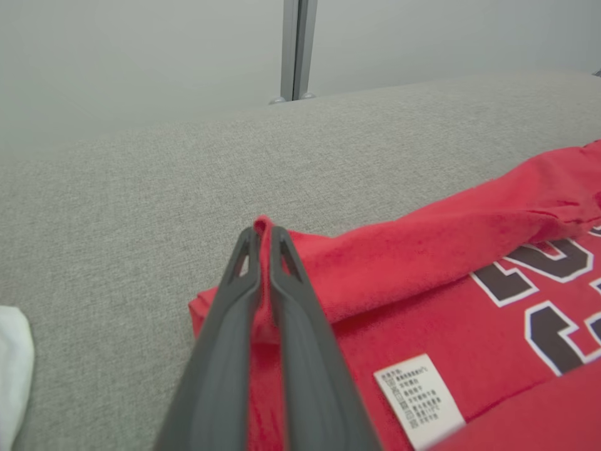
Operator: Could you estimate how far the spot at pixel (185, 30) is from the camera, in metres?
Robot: The depth is 0.478 m.
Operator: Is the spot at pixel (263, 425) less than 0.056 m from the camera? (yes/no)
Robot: No.
